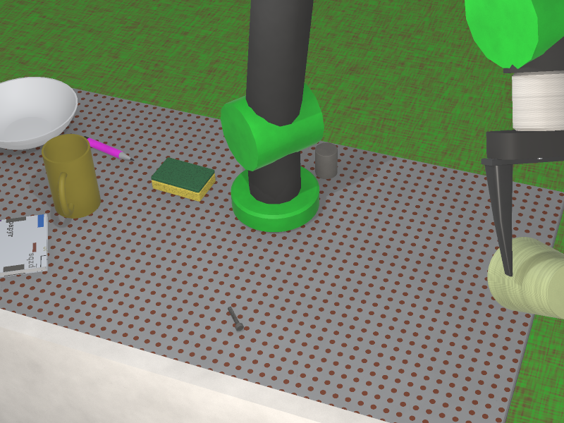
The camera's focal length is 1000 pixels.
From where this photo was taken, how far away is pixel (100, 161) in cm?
166cm.
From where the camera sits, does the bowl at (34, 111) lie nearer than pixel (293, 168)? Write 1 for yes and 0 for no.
0
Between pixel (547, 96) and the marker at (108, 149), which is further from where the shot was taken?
The marker at (108, 149).
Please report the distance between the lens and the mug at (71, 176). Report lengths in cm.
150cm.
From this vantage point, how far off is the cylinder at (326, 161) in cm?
158cm.
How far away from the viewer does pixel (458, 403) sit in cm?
127cm.
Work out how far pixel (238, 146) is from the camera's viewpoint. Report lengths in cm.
146cm.
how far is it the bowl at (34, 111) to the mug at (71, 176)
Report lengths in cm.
31cm.
